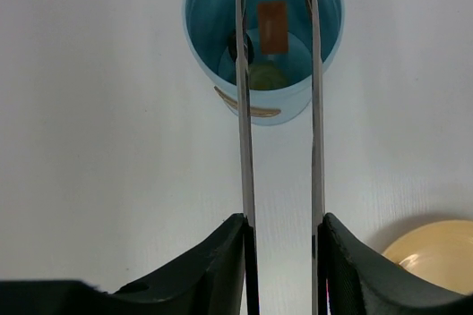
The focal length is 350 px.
1. How far left or right of the fingertips is the yellow plate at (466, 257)? Reply in plain English.
From here, 19.9 centimetres to the right.
2. How far must you still advance to be level with the yellow plate? Reply in plain English.
Close to 9.6 centimetres.
